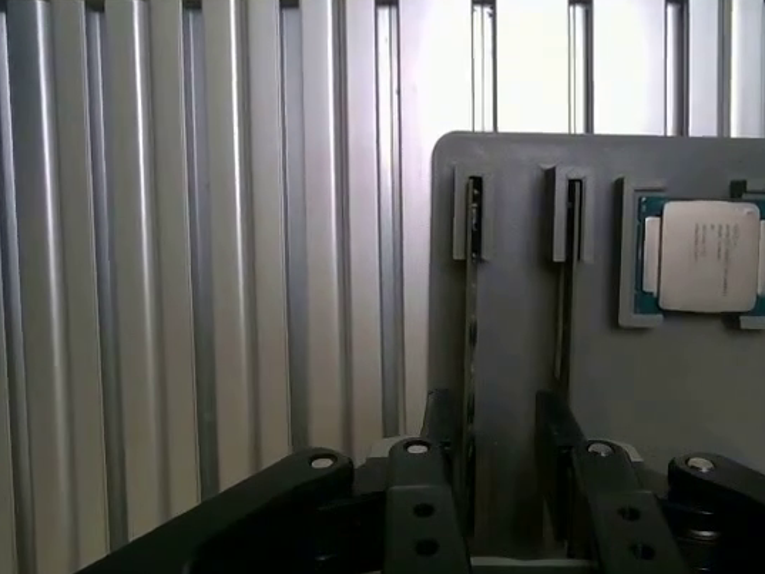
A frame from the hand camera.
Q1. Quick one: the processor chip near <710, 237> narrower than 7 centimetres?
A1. Yes

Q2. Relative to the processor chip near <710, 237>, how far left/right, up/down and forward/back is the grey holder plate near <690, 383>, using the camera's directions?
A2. 0.0 centimetres left / 6.0 centimetres down / 1.7 centimetres forward

